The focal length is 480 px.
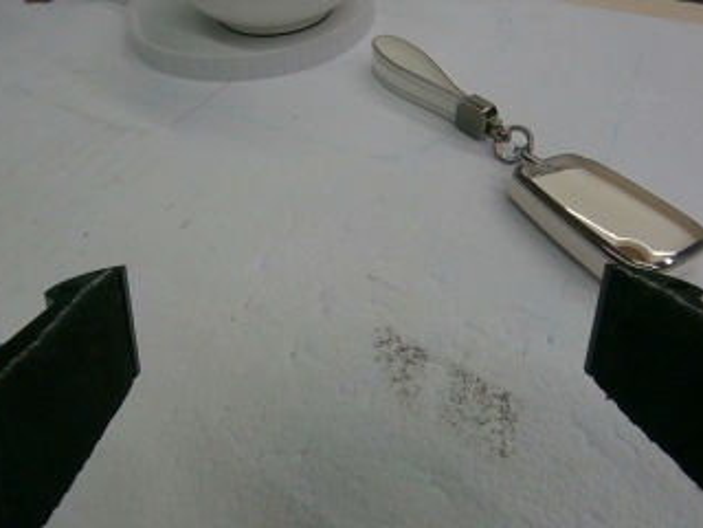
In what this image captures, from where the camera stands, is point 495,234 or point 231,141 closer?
point 495,234

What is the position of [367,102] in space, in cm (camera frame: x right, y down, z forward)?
(0.8, -8.7, 25.8)

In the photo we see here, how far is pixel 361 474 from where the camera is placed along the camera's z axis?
13.9 cm

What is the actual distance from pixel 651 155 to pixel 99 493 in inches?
10.18

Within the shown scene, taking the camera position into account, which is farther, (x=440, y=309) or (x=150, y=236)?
(x=150, y=236)

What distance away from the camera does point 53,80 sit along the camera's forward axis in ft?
0.916

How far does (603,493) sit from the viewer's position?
13.8 centimetres

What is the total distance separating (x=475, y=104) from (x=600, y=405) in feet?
0.460

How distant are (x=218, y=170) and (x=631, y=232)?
6.79 inches

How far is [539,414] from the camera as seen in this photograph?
0.498 ft

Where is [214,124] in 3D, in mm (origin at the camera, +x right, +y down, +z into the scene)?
(-73, -74, 247)

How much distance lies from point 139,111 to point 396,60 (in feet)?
0.469

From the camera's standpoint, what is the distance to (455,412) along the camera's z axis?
0.497 ft

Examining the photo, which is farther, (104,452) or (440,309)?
(440,309)

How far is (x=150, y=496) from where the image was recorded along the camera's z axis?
5.26 inches

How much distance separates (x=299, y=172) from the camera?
0.222 metres

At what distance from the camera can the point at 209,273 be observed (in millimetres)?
184

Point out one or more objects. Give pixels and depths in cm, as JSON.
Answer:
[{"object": "silver key fob", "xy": [607, 223], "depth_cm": 18.2}]
